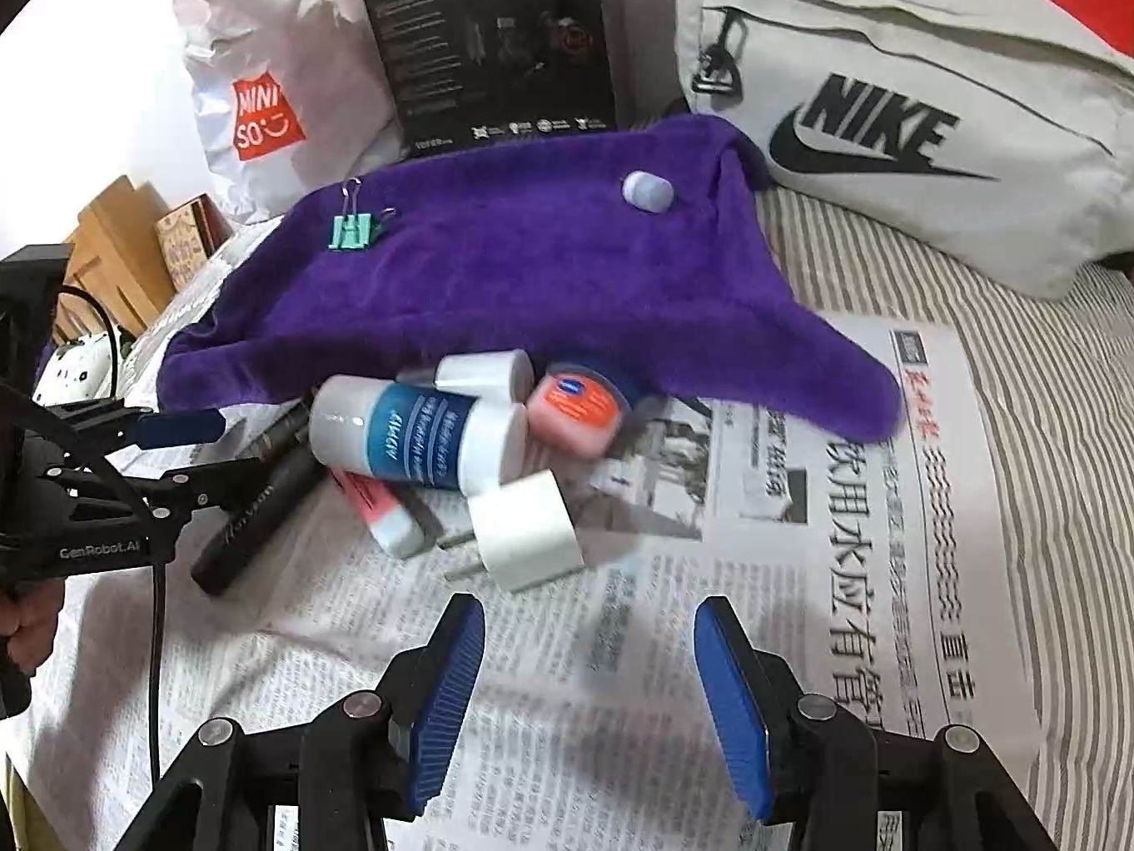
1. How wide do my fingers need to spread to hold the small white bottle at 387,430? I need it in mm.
32 millimetres.
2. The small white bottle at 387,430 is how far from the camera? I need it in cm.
16.1 centimetres.
